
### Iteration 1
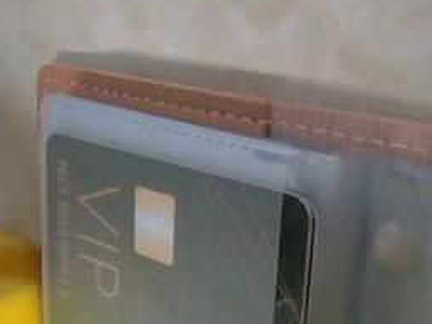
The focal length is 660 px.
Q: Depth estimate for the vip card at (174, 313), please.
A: 4 inches
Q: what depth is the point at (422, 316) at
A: 3 inches
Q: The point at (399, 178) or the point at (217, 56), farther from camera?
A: The point at (217, 56)

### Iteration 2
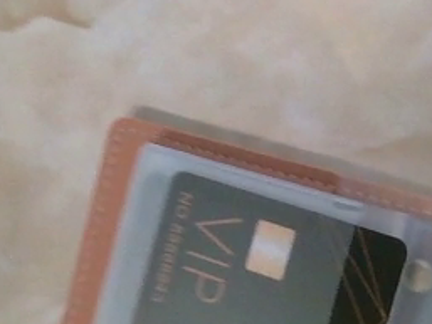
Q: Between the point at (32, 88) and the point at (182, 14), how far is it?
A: 2 inches
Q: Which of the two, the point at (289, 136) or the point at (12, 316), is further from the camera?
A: The point at (12, 316)
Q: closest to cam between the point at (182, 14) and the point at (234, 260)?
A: The point at (234, 260)
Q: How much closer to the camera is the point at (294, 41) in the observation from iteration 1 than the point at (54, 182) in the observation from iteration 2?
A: 3 inches
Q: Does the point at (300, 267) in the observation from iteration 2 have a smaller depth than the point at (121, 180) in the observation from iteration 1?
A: No
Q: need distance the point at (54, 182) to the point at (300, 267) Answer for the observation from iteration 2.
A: 3 inches
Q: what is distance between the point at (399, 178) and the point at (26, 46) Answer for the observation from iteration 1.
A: 3 inches
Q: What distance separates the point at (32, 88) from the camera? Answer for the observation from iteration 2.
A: 7 inches
